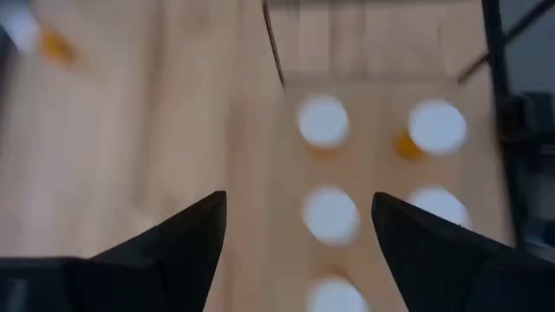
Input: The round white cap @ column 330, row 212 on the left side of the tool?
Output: no
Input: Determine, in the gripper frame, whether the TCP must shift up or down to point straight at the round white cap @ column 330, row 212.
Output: Down.
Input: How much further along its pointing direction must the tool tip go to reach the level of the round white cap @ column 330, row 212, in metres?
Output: Roughly 0.115 metres.
